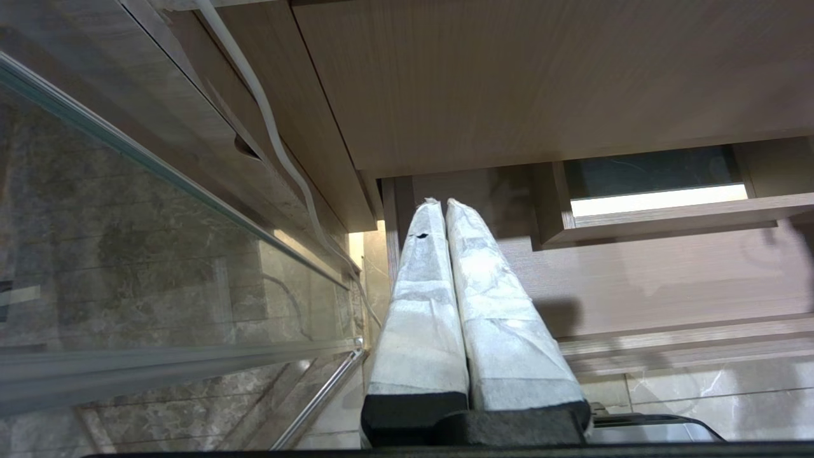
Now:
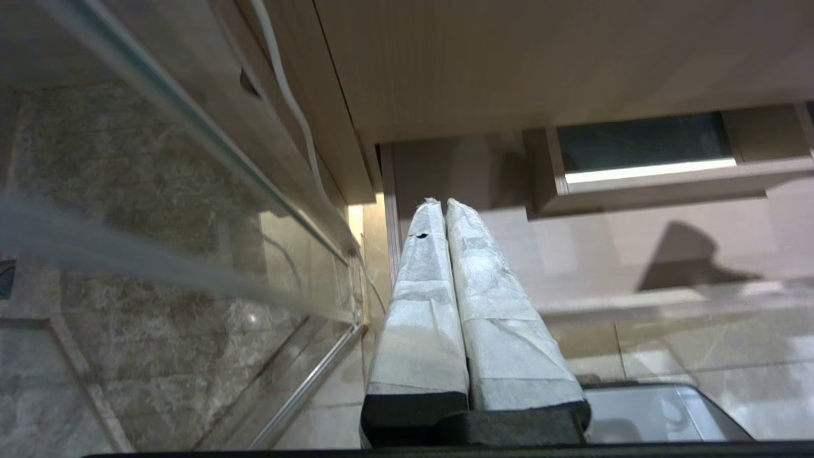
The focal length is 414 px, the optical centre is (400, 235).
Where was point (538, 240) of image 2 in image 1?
[544, 271]
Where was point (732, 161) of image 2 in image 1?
[744, 195]
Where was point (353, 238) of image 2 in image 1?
[353, 263]
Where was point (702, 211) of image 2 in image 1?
[712, 240]
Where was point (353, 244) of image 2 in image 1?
[353, 269]
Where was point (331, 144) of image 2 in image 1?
[331, 183]
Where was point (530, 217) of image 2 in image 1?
[535, 248]
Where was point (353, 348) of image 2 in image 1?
[354, 374]
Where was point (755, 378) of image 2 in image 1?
[765, 409]
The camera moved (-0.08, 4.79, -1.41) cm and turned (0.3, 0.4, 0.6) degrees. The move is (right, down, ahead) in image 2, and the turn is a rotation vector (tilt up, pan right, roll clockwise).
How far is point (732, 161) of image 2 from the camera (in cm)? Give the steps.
In image 1: (744, 195)
Lens distortion: too large to triangulate
Estimated depth ~ 63.9 cm
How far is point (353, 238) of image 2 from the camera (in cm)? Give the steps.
In image 1: (353, 263)
Lens distortion: small
Without the rotation = (353, 263) rotated by (-0.3, -0.4, -0.6) degrees = (350, 266)
Parallax in y = 266 - 238 = 28 px
Pixels from centre = 266 - 235 = 31 px
Depth = (focal length * move down - pixels from centre * move ahead) / parallax = (414 * 4.79 - 31 * (-1.41)) / 28 = (1983.06 - (-43.71)) / 28 = 2026.77 / 28 = 72.4 cm
